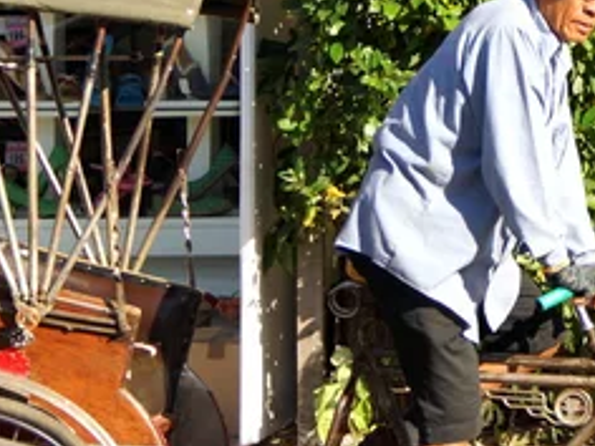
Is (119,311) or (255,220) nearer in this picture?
(119,311)

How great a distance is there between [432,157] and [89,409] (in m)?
2.29

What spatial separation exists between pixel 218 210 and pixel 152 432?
16.0 feet

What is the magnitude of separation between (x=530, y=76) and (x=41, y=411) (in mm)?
2051

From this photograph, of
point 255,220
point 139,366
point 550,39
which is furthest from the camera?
point 255,220

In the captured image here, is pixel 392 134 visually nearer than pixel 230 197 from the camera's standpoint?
Yes

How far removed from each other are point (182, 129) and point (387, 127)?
677 centimetres

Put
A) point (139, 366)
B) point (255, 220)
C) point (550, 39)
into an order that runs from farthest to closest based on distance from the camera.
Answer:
point (255, 220) > point (139, 366) > point (550, 39)

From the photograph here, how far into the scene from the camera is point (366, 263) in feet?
35.0

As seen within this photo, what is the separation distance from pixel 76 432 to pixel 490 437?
3.10 m

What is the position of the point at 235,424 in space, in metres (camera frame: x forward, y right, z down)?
(15.97, -0.24, 0.78)

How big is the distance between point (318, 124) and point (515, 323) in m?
1.05

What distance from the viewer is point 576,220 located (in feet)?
35.3

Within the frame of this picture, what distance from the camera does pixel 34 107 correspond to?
12.4 meters

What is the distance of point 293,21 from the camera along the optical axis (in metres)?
15.3

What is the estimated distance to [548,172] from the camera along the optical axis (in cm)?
1035

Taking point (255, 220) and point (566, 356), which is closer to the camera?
point (566, 356)

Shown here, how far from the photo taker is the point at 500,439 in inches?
570

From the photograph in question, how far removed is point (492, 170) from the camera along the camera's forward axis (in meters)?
10.3

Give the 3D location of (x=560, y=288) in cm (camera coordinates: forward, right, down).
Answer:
(1050, 68, 17)

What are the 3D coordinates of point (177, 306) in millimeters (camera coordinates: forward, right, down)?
(12868, -375, 261)

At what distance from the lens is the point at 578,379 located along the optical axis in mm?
10908

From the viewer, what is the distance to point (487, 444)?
14.6m
